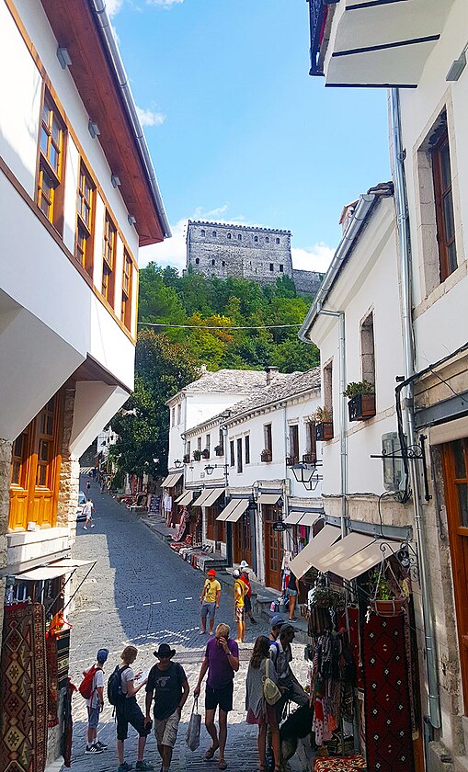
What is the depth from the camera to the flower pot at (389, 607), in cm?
574.2
